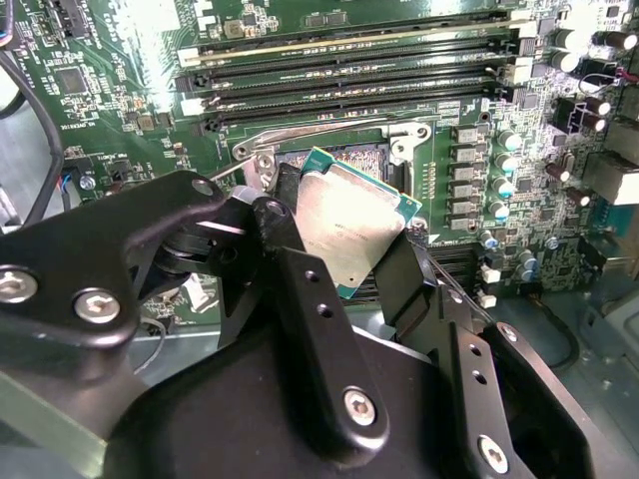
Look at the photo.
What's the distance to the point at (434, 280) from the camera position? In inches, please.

Approximately 4.9 inches

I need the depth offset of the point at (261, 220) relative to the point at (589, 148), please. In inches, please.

Approximately -3.7 inches

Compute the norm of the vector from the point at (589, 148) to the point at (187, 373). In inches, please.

Approximately 9.1 inches

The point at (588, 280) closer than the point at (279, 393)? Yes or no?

No

